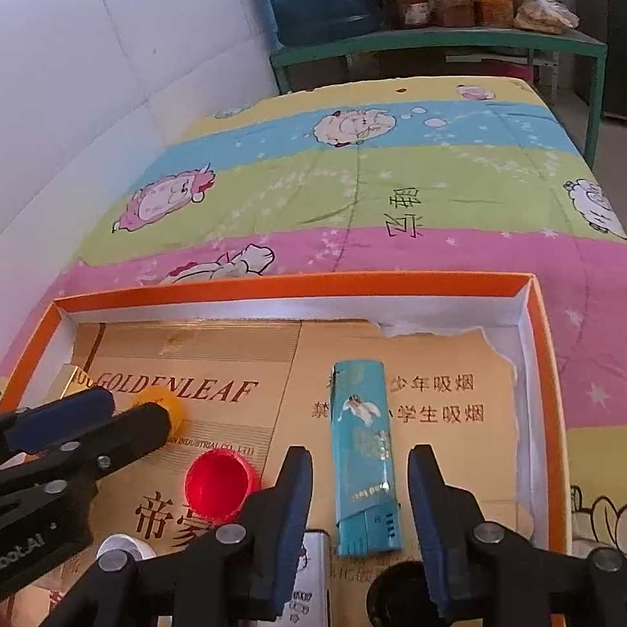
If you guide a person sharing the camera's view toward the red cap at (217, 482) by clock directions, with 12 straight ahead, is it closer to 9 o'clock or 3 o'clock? 9 o'clock
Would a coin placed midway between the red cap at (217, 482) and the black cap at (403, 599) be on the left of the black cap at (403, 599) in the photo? Yes
